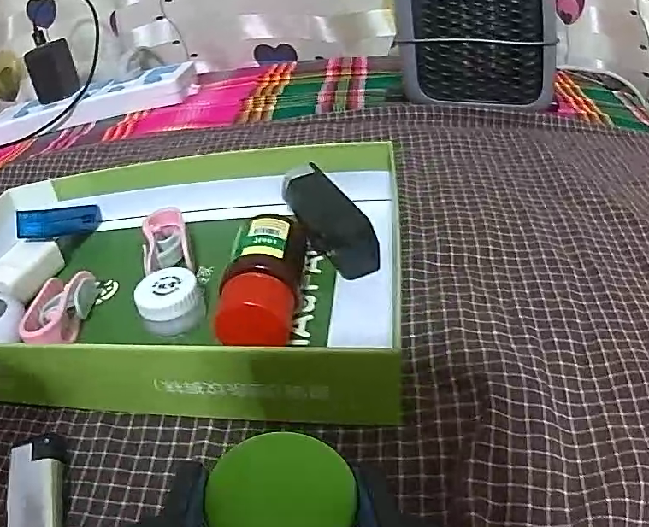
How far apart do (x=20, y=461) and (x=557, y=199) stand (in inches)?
11.38

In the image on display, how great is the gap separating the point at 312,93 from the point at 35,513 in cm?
40.0

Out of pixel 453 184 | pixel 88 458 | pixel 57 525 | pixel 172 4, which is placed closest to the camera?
pixel 57 525

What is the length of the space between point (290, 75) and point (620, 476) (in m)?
0.465

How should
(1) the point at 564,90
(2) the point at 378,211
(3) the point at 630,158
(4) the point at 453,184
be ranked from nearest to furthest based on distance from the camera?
(2) the point at 378,211 < (4) the point at 453,184 < (3) the point at 630,158 < (1) the point at 564,90

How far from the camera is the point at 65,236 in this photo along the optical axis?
11.10 inches

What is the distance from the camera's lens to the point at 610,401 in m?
0.164

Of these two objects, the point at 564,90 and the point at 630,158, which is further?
the point at 564,90

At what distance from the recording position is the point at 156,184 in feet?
0.926

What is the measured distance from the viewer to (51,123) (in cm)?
48.0

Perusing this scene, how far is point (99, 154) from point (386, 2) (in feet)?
1.058

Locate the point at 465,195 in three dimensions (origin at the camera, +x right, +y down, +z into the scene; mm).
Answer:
(78, -39, 282)

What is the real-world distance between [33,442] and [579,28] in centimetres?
58.4

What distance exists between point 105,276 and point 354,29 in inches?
15.74

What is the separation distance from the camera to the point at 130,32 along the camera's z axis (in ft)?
1.740

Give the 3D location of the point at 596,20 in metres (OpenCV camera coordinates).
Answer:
(0.288, -0.266, 0.460)

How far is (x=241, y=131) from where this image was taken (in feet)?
1.268

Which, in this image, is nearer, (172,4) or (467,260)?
(467,260)

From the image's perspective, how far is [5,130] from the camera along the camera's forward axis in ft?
1.606

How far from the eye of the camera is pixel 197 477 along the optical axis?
102 millimetres

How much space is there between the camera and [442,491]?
0.144 m

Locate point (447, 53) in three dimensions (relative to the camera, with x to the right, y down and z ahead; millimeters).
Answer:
(89, -152, 349)

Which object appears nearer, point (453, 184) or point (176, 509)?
point (176, 509)
